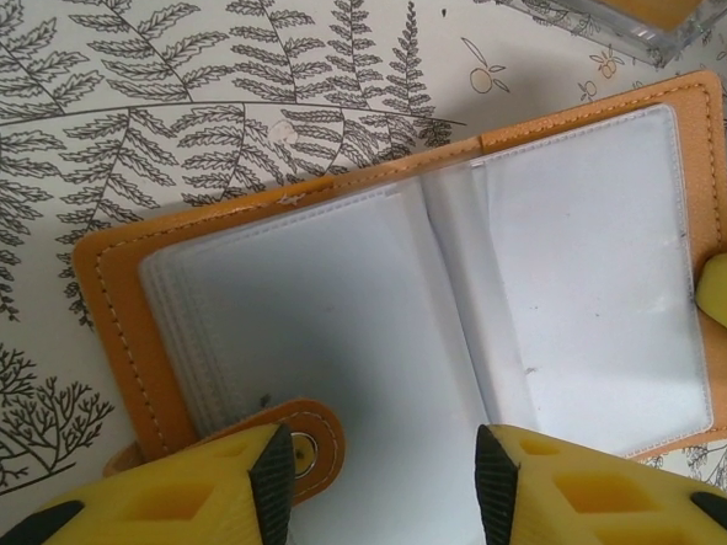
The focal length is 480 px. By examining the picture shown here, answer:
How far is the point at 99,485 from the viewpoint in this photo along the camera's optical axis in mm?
69

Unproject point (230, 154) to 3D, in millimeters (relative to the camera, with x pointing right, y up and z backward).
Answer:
(-30, 27, -110)

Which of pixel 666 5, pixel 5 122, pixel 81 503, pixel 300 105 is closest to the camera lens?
pixel 81 503

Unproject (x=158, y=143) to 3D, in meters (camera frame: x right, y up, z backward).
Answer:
(-0.044, 0.028, -0.103)

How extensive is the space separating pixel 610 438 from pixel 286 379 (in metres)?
0.095

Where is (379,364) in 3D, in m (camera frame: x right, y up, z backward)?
(0.004, -0.021, -0.110)

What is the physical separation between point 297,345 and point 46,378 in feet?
0.157

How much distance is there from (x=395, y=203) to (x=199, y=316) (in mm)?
50

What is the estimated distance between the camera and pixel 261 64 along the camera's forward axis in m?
0.114

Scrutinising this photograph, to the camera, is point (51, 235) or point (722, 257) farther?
point (722, 257)

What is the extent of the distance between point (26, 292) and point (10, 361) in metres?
0.013

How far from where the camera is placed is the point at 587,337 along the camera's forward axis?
12.9cm

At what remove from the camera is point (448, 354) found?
0.389ft

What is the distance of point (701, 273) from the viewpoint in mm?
126

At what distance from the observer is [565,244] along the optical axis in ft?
0.409

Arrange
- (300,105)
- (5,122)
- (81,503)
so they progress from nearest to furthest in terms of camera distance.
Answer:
(81,503), (5,122), (300,105)

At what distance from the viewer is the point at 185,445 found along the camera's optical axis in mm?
97

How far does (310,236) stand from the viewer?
0.105 metres

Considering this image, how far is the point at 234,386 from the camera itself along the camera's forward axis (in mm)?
99

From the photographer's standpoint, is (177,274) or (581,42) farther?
(581,42)

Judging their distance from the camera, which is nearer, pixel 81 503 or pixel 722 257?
pixel 81 503

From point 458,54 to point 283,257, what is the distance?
8.6cm

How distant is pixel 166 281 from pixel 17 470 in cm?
4.4
